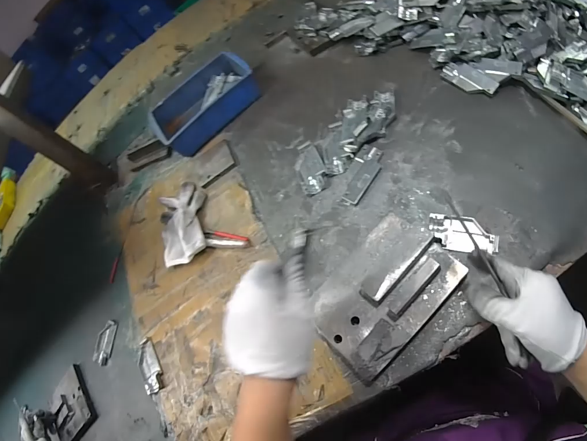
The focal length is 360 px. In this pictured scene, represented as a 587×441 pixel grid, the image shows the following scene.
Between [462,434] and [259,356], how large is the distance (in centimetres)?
20.0

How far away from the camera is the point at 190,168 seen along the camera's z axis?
0.632 meters

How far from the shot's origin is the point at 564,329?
22.1 centimetres

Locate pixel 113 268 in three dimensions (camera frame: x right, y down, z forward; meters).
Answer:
(-0.354, 0.086, 0.632)

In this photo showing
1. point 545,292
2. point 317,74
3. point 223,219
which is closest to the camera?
point 545,292

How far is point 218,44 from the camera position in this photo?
0.781m

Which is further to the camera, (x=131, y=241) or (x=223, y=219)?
(x=131, y=241)

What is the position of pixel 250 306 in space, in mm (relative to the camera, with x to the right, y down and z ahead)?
(-38, 73, 301)

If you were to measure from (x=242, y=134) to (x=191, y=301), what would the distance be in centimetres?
29.5

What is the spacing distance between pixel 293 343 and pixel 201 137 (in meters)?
0.460

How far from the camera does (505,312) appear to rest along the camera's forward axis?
0.814ft

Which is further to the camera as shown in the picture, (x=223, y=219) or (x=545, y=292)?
(x=223, y=219)

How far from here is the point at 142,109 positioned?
82.7 centimetres

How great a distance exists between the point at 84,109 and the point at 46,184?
0.278 m

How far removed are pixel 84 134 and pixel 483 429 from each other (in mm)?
1132

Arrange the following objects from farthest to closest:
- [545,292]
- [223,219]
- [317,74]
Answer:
[317,74] → [223,219] → [545,292]

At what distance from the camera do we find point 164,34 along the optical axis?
95.5 cm

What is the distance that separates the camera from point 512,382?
0.374 meters

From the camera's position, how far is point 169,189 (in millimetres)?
632

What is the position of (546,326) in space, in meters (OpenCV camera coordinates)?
(0.204, 0.082, 0.227)

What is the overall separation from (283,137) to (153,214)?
0.923ft

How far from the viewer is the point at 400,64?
0.547m

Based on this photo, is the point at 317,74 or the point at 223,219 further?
the point at 317,74
